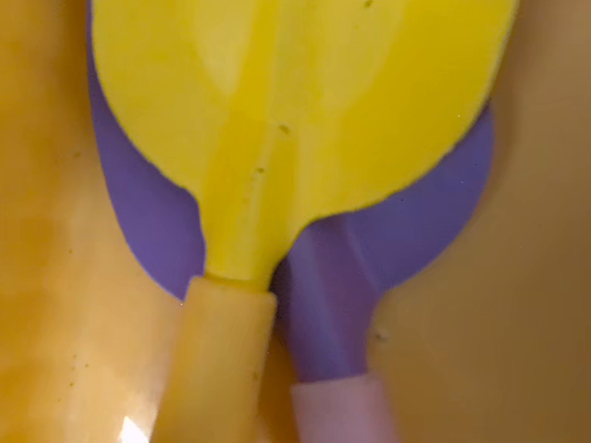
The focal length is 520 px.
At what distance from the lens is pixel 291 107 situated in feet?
0.30

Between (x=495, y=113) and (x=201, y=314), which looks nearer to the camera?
(x=201, y=314)

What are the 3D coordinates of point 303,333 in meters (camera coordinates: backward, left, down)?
(-0.095, -0.001, 0.019)

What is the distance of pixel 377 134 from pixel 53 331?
7.7 centimetres

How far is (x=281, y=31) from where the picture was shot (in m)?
0.09

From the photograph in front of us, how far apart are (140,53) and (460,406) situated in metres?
0.09

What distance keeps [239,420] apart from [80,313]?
49mm

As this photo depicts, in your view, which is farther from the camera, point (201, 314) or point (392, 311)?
point (392, 311)

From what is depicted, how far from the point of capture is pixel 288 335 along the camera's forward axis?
0.10 meters

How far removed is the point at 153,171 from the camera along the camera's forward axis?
0.10 metres

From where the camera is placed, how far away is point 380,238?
10.1 centimetres

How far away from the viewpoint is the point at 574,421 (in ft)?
0.36

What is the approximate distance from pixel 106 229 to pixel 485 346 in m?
0.08

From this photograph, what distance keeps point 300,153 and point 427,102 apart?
0.02 m

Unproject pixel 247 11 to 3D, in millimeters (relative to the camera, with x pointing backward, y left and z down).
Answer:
(-89, 9, -32)

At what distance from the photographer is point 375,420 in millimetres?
94

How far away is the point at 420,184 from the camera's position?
10.1 cm

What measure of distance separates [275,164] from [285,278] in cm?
1.9

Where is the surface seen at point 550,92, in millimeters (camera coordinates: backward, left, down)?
(-107, -41, -20)

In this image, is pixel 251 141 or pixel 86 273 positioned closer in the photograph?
pixel 251 141

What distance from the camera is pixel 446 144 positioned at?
0.320ft
